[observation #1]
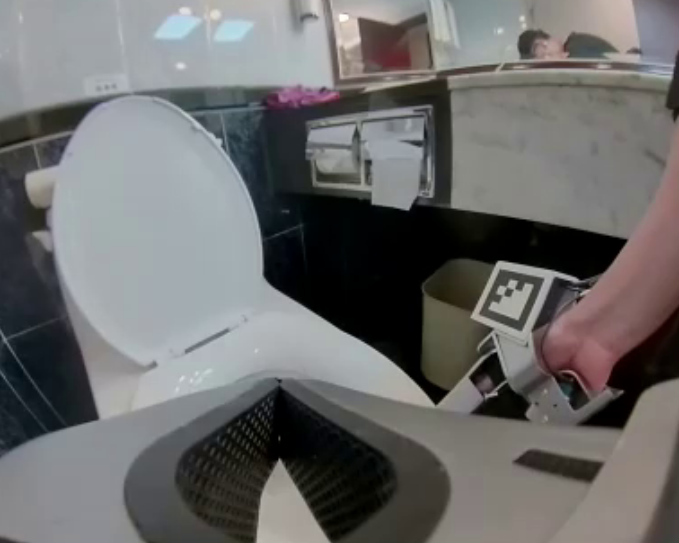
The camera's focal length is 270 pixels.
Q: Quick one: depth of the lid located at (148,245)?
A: I'd say 36.8 cm.
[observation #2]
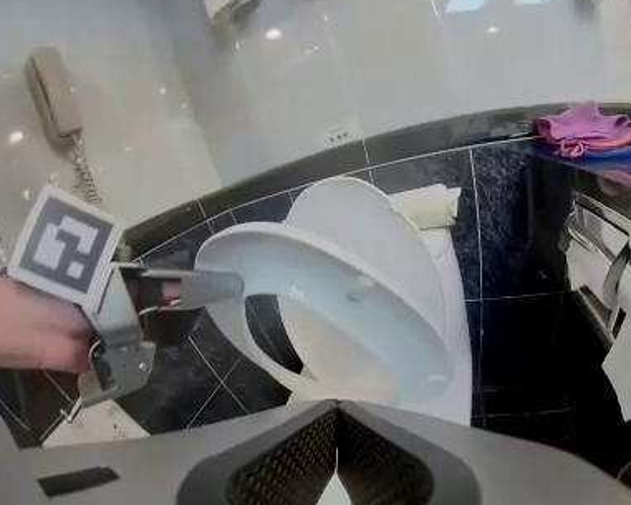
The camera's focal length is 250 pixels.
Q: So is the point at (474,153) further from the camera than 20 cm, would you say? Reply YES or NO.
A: YES
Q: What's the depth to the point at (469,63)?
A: I'd estimate 39.0 cm.
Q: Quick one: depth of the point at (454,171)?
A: Maybe 49.7 cm.
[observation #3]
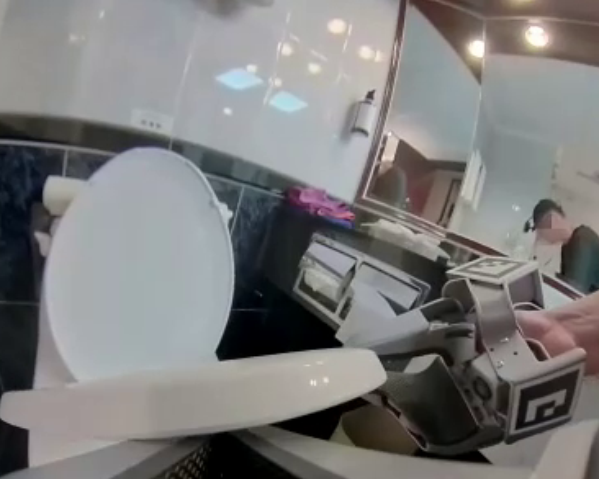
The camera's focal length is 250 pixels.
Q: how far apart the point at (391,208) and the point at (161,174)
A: About 85.4 cm, straight-line.
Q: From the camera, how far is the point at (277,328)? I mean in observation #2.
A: Roughly 91.0 cm.
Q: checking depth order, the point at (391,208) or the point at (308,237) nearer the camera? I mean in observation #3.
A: That would be the point at (308,237).
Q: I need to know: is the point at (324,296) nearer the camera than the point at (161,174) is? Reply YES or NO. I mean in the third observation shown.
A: NO
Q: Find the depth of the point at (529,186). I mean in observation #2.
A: Looks like 43.5 cm.
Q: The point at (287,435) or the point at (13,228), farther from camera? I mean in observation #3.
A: The farther one is the point at (13,228).
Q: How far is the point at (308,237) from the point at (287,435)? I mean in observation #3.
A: ~60.0 cm
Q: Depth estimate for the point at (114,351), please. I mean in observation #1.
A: Approximately 33.6 cm.
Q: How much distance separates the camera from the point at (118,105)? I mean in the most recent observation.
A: It's roughly 44.7 cm from the lens.
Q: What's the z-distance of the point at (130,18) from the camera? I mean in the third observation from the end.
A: Depth: 33.9 cm.
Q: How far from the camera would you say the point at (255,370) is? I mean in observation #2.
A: Maybe 77.4 cm.
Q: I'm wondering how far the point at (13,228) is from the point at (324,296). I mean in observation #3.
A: The distance is about 76.8 cm.
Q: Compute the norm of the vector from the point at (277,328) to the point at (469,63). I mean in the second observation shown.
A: It's about 95.9 cm.
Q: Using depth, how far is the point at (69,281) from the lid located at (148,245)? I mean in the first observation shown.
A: About 13.8 cm.
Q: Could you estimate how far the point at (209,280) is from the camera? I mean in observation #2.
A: I'd estimate 21.8 cm.
